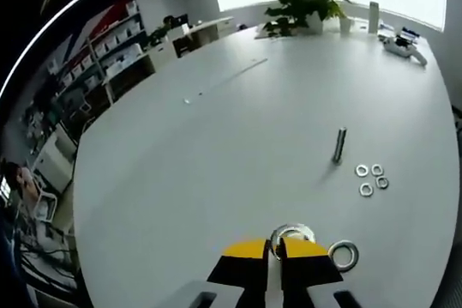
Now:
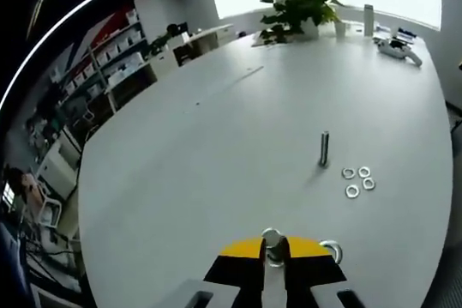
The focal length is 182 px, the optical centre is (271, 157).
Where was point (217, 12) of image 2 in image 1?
[218, 4]
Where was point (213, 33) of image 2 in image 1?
[214, 25]
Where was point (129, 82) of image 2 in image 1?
[126, 74]
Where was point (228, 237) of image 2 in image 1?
[236, 237]
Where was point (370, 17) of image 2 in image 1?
[375, 15]
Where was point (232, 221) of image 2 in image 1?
[240, 220]
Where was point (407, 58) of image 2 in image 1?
[412, 57]
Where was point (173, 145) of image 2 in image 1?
[173, 137]
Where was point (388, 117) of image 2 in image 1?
[397, 115]
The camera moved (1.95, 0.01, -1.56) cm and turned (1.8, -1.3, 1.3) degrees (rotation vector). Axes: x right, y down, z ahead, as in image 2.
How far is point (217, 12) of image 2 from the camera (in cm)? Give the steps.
Same point in image 1: (218, 4)
Lens distortion: too large to triangulate
Depth by eye ≈ 294.6 cm
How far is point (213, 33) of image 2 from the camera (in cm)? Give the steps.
Same point in image 1: (214, 25)
Lens distortion: too large to triangulate
Depth by eye ≈ 245.7 cm
